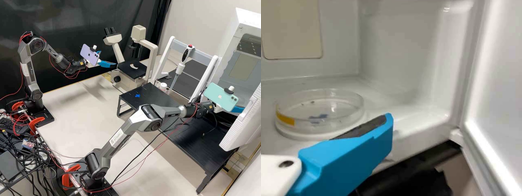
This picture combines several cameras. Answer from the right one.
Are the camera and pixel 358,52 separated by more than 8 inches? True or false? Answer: True
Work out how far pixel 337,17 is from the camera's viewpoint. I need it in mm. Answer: 354 millimetres
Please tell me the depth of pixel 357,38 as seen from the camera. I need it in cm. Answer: 38.5 centimetres
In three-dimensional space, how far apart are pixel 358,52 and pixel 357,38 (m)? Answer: 0.029 metres
